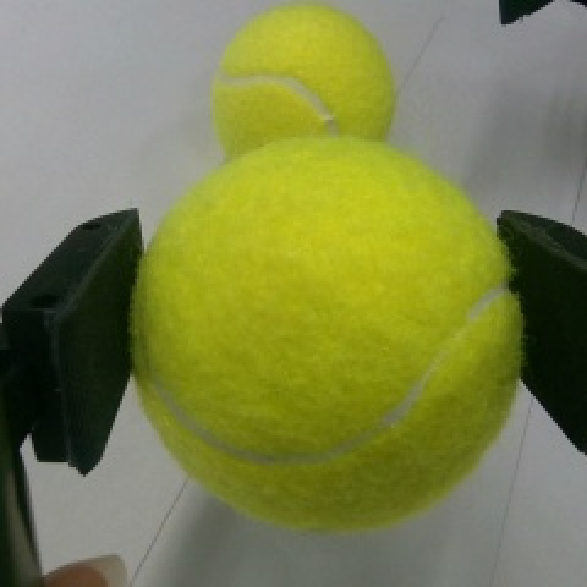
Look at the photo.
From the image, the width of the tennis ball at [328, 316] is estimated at 6.7 cm.
